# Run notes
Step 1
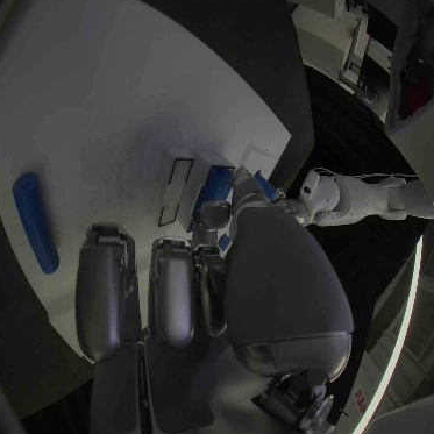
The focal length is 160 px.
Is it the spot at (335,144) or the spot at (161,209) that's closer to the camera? the spot at (161,209)
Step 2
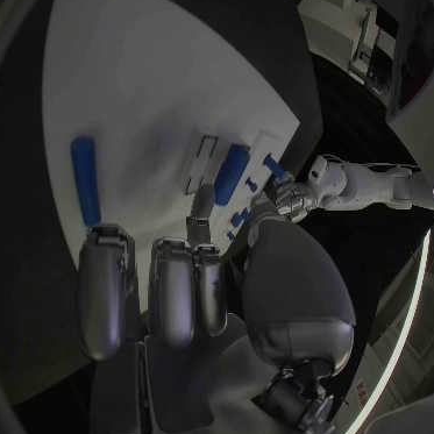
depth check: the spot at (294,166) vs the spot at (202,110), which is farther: That's the spot at (294,166).
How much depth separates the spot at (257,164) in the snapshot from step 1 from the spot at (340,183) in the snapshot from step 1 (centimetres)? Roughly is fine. The gap is 11cm.
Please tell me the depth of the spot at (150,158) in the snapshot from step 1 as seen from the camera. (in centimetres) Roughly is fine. It's 10cm away.
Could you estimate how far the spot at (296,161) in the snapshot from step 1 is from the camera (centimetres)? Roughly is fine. It's about 46cm away.
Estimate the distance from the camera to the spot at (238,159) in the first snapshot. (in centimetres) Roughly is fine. 20cm.
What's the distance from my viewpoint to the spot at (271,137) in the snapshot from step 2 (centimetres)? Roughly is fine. The depth is 23cm.
